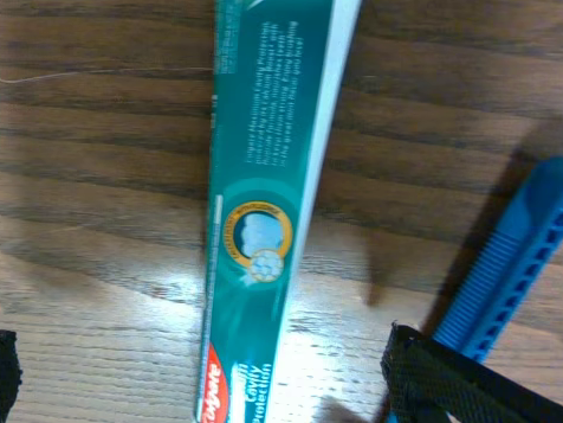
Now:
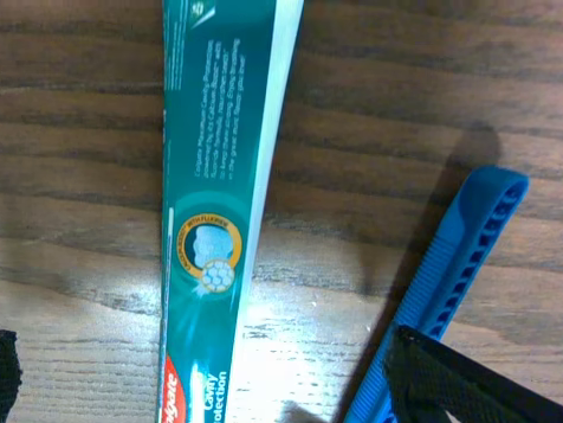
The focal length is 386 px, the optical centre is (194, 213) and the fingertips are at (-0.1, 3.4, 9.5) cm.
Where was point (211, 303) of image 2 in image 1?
[258, 293]
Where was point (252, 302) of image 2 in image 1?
[295, 295]
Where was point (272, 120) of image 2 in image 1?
[328, 105]
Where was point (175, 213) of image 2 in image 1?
[224, 200]
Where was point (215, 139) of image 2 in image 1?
[268, 124]
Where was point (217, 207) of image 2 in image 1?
[267, 195]
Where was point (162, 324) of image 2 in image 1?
[205, 313]
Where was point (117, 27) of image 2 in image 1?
[167, 10]
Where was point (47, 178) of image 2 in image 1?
[91, 164]
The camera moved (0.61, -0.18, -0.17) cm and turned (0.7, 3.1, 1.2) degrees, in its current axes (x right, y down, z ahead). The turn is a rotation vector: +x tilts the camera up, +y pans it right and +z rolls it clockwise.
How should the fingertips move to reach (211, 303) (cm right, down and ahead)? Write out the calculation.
Match in image 1: (258, 293)
Lens distortion: small
With the camera's turn undone = (258, 293) rotated by (-0.7, -3.1, -1.2) degrees = (239, 296)
Disparity in x = 239 - 211 = 28 px
Pixels from centre = 239 - 194 = 45 px
Depth = (focal length × move right - pixels from centre × move ahead) / disparity = (386 × 0.61 - 45 × (-0.17)) / 28 = (235.46 - (-7.65)) / 28 = 243.11 / 28 = 8.7 cm
Right of the camera = (x - centre x) × depth / focal length = (211 - 194) × 8.7 / 386 = 0.4 cm
Down from the camera = (y - centre y) × depth / focal length = (303 - 213) × 8.7 / 386 = 2.0 cm
From the fingertips = (right, down, depth) - fingertips = (0.4, 2.0, 8.7) - (-0.1, 3.4, 9.5) = (0.5, -1.4, -0.8) cm
Between the fingers? maybe
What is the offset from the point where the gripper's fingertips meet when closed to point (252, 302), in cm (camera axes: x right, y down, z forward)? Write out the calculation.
Match in image 1: (295, 295)
Lens distortion: small
With the camera's turn undone = (295, 295) rotated by (-0.7, -3.1, -1.2) degrees = (275, 297)
Disparity in x = 275 - 252 = 23 px
Pixels from centre = 275 - 194 = 81 px
Depth = (focal length × move right - pixels from centre × move ahead) / disparity = (386 × 0.61 - 81 × (-0.17)) / 23 = (235.46 - (-13.77)) / 23 = 249.23 / 23 = 10.8 cm
Right of the camera = (x - centre x) × depth / focal length = (252 - 194) × 10.8 / 386 = 1.6 cm
Down from the camera = (y - centre y) × depth / focal length = (302 - 213) × 10.8 / 386 = 2.5 cm
From the fingertips = (right, down, depth) - fingertips = (1.6, 2.5, 10.8) - (-0.1, 3.4, 9.5) = (1.7, -0.9, 1.3) cm
Between the fingers? no
